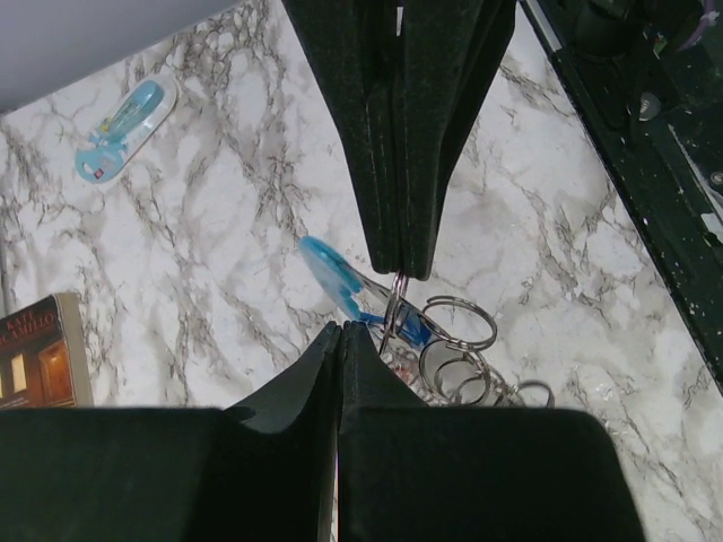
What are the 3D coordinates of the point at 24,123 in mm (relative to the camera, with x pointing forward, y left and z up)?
(610, 475, 213)

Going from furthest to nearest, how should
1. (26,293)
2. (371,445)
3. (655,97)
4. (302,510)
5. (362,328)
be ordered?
(26,293) > (655,97) > (362,328) > (302,510) > (371,445)

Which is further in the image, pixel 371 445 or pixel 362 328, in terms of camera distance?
pixel 362 328

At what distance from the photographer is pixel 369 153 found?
0.096 metres

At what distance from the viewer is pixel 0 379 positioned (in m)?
0.519

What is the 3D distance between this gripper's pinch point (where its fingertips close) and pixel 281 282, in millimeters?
348

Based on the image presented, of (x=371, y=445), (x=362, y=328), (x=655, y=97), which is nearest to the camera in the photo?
(x=371, y=445)

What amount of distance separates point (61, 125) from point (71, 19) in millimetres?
135

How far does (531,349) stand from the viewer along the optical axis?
422mm

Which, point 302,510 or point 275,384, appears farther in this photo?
point 275,384

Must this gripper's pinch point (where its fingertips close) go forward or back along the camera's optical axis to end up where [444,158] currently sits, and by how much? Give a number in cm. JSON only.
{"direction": "back", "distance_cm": 3.1}

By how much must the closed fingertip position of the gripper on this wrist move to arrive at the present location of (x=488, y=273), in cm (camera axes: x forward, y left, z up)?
(29.5, -13.0, 2.2)

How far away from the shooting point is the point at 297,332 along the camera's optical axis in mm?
472

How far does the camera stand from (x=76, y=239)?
21.80 inches

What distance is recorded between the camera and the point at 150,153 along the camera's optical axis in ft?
1.825

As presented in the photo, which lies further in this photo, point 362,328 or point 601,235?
point 601,235

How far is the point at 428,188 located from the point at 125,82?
0.639 metres

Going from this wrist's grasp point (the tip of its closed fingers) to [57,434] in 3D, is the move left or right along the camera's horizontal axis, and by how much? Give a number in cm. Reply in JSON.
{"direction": "left", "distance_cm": 1.6}

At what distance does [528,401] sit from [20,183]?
687mm

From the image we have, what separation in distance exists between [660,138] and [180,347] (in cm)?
54.9

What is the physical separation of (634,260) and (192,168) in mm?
497

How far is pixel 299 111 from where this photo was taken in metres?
0.524

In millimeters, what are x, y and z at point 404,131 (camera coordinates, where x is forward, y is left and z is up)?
(91, -8, 30)

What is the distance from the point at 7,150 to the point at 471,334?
2.184ft

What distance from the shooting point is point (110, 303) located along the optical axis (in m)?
0.526

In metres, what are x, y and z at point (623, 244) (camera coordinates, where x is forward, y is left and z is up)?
(0.424, -0.248, 0.031)

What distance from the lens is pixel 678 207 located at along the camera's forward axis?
421mm
